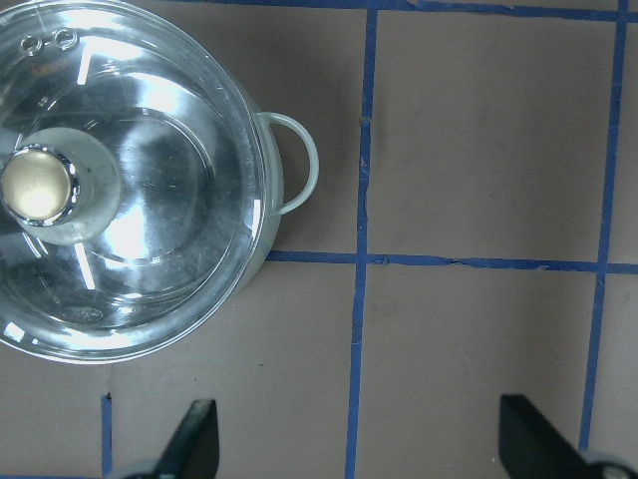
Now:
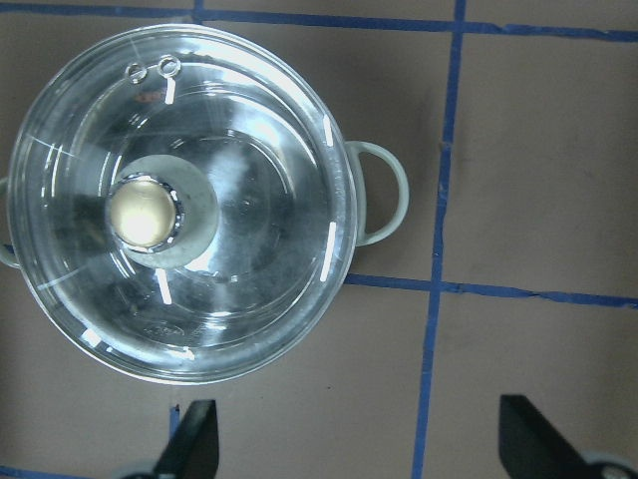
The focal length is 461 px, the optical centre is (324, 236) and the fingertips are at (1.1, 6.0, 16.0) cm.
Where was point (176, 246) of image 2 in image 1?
[77, 219]
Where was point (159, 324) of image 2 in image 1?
[75, 307]
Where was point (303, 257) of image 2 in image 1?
[223, 232]
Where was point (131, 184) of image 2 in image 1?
[24, 155]
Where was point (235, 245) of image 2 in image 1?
[155, 226]
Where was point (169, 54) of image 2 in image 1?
[67, 27]
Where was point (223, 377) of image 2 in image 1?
[140, 353]
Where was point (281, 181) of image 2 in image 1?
[200, 158]
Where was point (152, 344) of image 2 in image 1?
[66, 326]
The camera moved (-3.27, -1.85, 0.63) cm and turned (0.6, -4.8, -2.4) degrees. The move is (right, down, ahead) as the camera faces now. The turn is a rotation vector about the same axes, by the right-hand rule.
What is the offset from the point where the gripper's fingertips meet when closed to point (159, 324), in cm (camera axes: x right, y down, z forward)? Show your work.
In image 1: (75, 307)
Lens distortion: small
Without the rotation = (75, 307) rotated by (-0.6, 4.8, 2.4) degrees = (120, 300)
Disparity in x = 120 − 159 = -39 px
Pixels from centre = 120 − 324 = -204 px
Depth = (focal length × move right − pixels from centre × move ahead) / disparity = (461 × (-3.27) − (-204) × 0.63) / (-39) = (-1507.47 − (-128.52)) / (-39) = -1378.95 / (-39) = 35.4 cm
Right of the camera = (x − centre x) × depth / focal length = (159 − 324) × 35.4 / 461 = -12.7 cm
Down from the camera = (y − centre y) × depth / focal length = (324 − 236) × 35.4 / 461 = 6.8 cm
From the fingertips = (right, down, depth) − fingertips = (-12.7, 6.8, 35.4) − (1.1, 6.0, 16.0) = (-13.8, 0.8, 19.4) cm
If I closed now, would that point be between the fingertips? no
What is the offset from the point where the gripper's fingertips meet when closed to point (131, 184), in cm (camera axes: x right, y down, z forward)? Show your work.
In image 1: (24, 155)
Lens distortion: small
Without the rotation = (24, 155) rotated by (-0.6, 4.8, 2.4) degrees = (80, 153)
Disparity in x = 80 − 131 = -51 px
Pixels from centre = 80 − 324 = -244 px
Depth = (focal length × move right − pixels from centre × move ahead) / disparity = (461 × (-3.27) − (-244) × 0.63) / (-51) = (-1507.47 − (-153.72)) / (-51) = -1353.75 / (-51) = 26.5 cm
Right of the camera = (x − centre x) × depth / focal length = (131 − 324) × 26.5 / 461 = -11.1 cm
Down from the camera = (y − centre y) × depth / focal length = (184 − 236) × 26.5 / 461 = -3.0 cm
From the fingertips = (right, down, depth) − fingertips = (-11.1, -3.0, 26.5) − (1.1, 6.0, 16.0) = (-12.2, -9.0, 10.5) cm
If I closed now, would that point be between the fingertips? no
